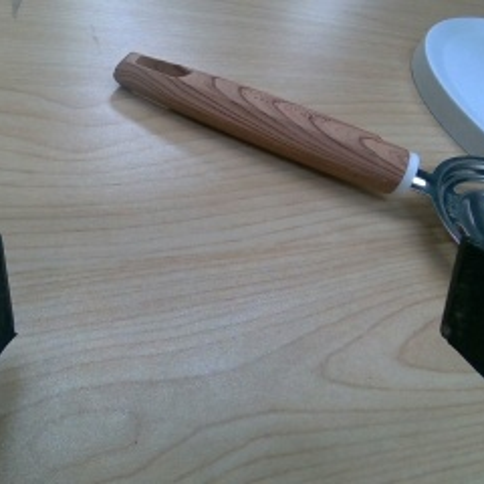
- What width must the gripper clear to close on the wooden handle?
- 19 mm
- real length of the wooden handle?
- 119 mm
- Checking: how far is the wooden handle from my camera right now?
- 161 mm
